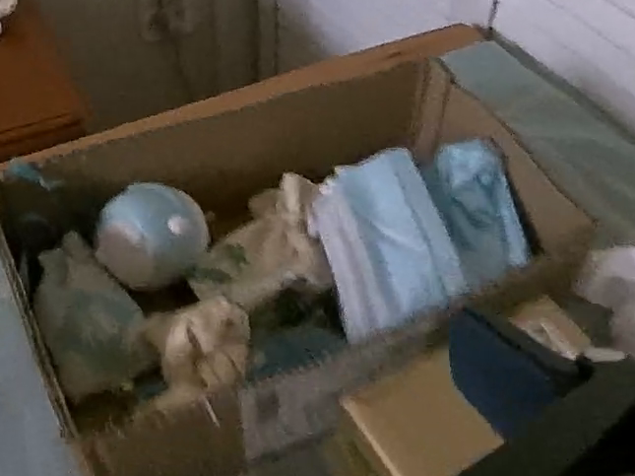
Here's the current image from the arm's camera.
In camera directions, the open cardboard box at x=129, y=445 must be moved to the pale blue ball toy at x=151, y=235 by 0cm right, 6cm up and 8cm forward.
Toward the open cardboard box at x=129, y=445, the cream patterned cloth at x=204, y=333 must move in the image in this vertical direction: down.
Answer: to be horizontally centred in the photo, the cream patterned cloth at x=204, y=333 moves right.
